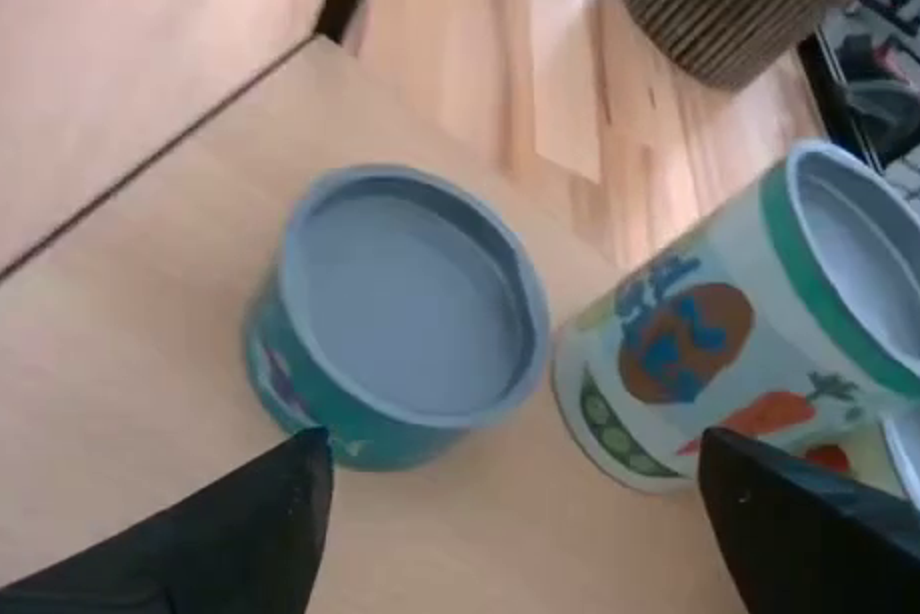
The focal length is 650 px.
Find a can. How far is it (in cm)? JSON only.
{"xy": [793, 327], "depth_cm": 13.3}
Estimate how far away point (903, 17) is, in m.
3.743
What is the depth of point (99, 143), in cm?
20.6
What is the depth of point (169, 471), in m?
0.133
